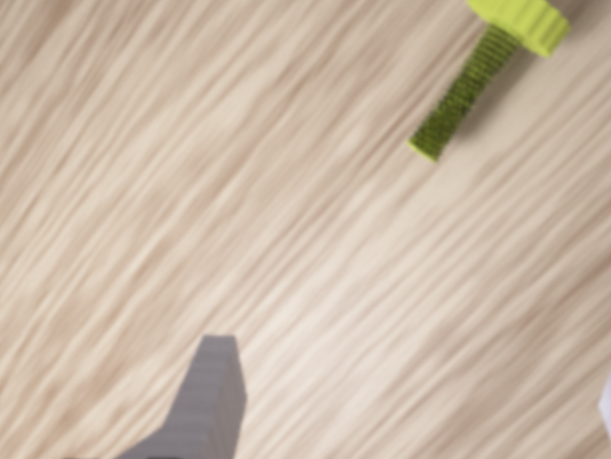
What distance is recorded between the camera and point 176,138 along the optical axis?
15.14 inches

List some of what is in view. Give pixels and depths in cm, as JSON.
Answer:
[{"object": "bolt", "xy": [490, 54], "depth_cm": 25.6}]

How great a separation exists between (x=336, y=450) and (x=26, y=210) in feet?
0.946

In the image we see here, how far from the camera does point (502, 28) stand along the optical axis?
0.828 feet

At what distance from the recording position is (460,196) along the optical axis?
0.977 feet

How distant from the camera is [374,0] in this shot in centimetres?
31.3

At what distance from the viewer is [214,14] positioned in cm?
36.5

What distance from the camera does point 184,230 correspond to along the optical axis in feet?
1.265

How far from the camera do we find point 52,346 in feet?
1.470

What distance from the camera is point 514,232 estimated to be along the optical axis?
0.938 ft

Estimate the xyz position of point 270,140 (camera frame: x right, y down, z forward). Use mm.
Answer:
(-21, -55, 351)

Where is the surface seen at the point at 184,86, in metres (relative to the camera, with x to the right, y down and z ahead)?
(-0.078, -0.094, 0.379)
